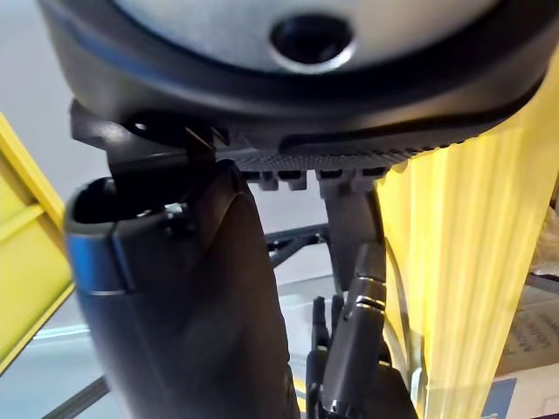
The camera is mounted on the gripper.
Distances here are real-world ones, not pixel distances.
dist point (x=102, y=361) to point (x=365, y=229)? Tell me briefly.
Approximately 14.5 cm.
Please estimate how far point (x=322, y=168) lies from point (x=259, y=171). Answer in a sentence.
That's roughly 2.4 cm.
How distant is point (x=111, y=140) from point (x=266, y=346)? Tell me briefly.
Roughly 6.8 cm in a straight line.
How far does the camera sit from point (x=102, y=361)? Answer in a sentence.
Its depth is about 6.1 cm.
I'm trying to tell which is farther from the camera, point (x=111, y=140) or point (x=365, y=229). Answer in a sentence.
That would be point (x=365, y=229).
